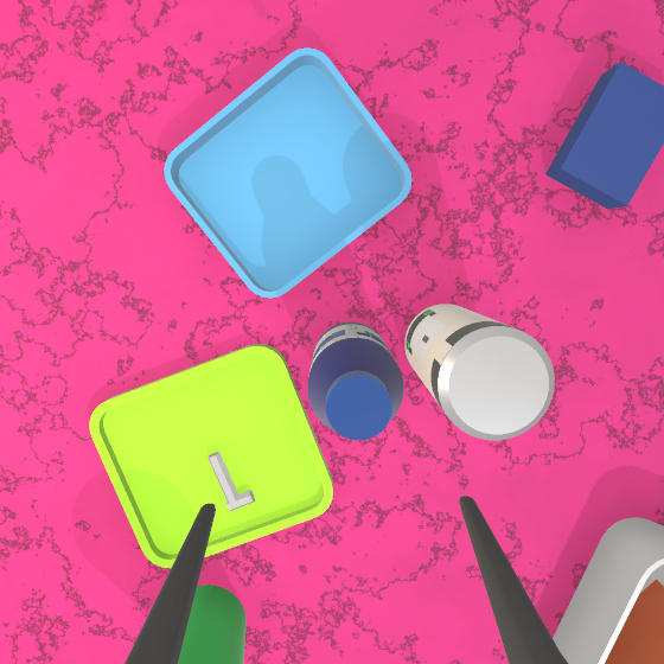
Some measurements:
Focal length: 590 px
Question: What's farther from the viewpoint: the bottle at pixel (355,381) or the spot at pixel (631,472)?
Answer: The spot at pixel (631,472).

Question: What's farther from the viewpoint: the can at pixel (480,371) or the spot at pixel (587,278)?
Answer: The spot at pixel (587,278).

Question: camera to the hex key at pixel (228,484) distance pls
Answer: 16 inches.

Question: Tell me how much more distant the spot at pixel (30,657) is than the block at pixel (613,138).
Answer: 3 inches.

Question: Distance, the tray at pixel (203,421) to the block at pixel (613,138)?
Answer: 12 inches.

Question: What is the depth value of the tray at pixel (203,421)?
Answer: 16 inches.

Question: What distance separates the spot at pixel (496,74) from the camera?
Answer: 15 inches.

Question: Is the spot at pixel (608,195) more distant from the camera than 20 inches? Reply YES or NO.
Answer: NO.

